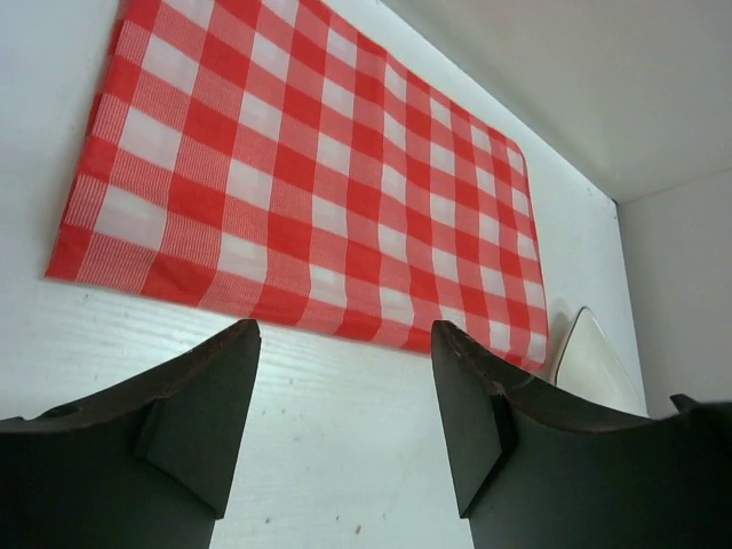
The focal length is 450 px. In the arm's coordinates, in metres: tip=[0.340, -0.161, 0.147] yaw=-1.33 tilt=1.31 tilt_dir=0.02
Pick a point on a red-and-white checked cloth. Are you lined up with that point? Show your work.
Red-and-white checked cloth: at (272, 174)
Going straight down, the gripper lands at: (198, 376)
Gap right in the picture ≈ 0.030 m
Gap up in the picture ≈ 0.140 m
Picture right, in the arm's axes = (cos(yaw), sin(yaw)) = (cos(-1.33), sin(-1.33)) = (0.238, -0.971)
Picture up, in the arm's axes = (-sin(yaw), cos(yaw)) = (0.971, 0.238)
Move = gap right × picture right + gap up × picture up = 0.030 × (0.238, -0.971) + 0.140 × (0.971, 0.238) = (0.143, 0.004) m
Goal = tip + move = (0.340, -0.161) + (0.143, 0.004) = (0.483, -0.157) m
Length of the move = √(0.143² + 0.004²) = 0.143 m
Lined up (within 0.02 m)? 0.143 ≥ 0.02, so no
